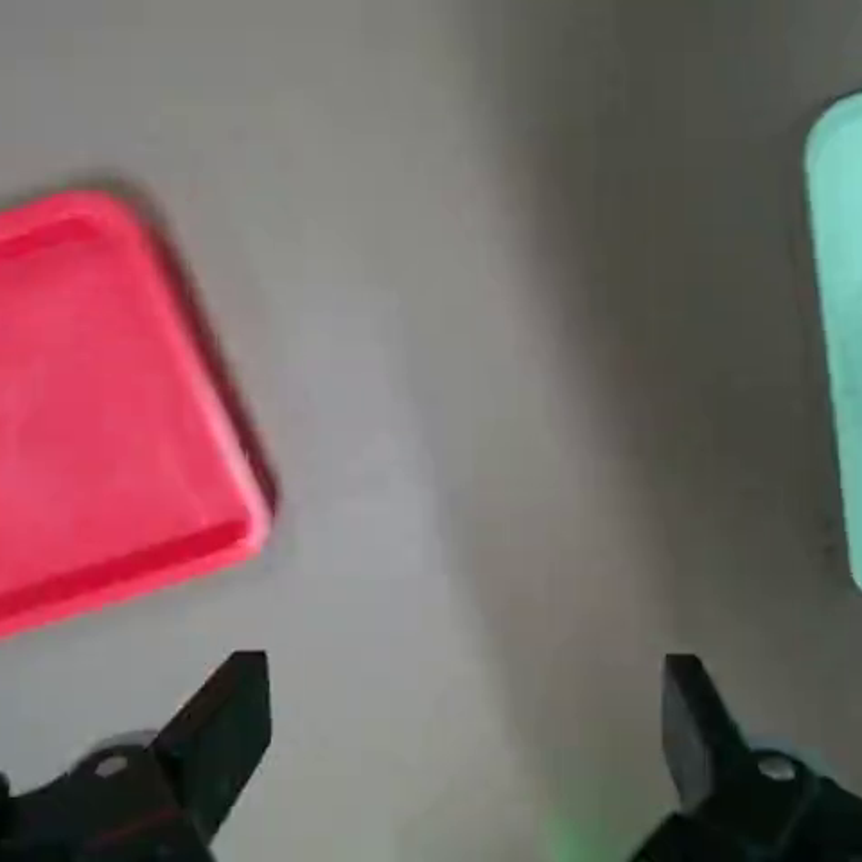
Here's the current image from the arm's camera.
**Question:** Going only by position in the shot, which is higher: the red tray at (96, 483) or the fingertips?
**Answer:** The red tray at (96, 483)

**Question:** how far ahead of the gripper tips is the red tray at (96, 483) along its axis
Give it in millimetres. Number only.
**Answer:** 327

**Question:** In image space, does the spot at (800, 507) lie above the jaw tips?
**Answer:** Yes

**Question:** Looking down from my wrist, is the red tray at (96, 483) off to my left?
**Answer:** Yes

